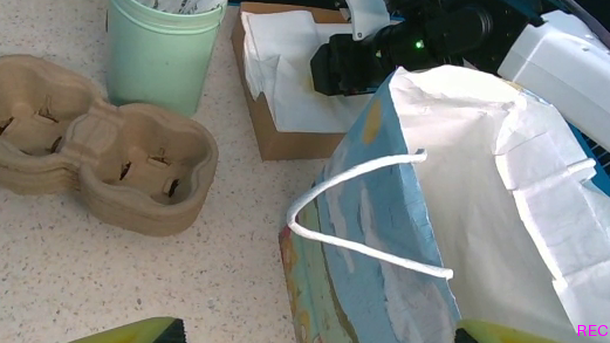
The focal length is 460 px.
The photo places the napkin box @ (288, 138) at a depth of 0.509 m.
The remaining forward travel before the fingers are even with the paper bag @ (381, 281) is 0.147 m.
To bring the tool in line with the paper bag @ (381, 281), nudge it right.
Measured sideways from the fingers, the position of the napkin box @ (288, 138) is 0.033 m to the left.
